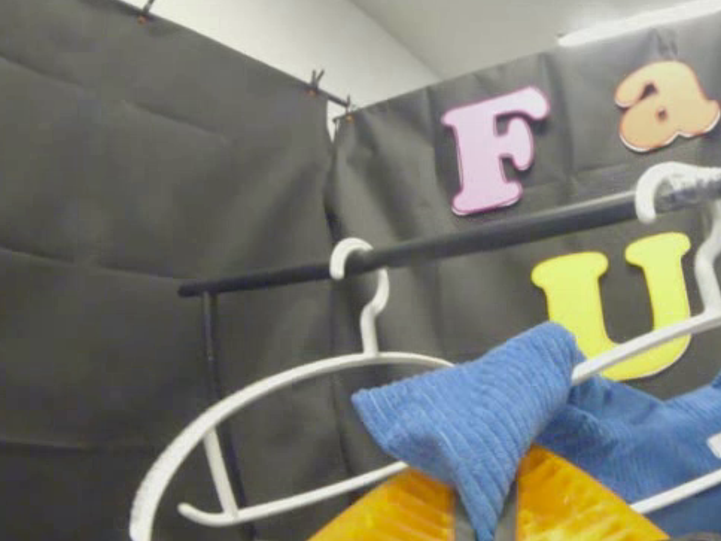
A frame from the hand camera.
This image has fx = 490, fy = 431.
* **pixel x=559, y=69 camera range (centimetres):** 104.9
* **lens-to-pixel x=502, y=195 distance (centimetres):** 107.6
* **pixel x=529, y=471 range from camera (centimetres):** 12.1
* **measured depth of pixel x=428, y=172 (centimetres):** 121.4
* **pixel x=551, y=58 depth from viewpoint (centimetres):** 107.0
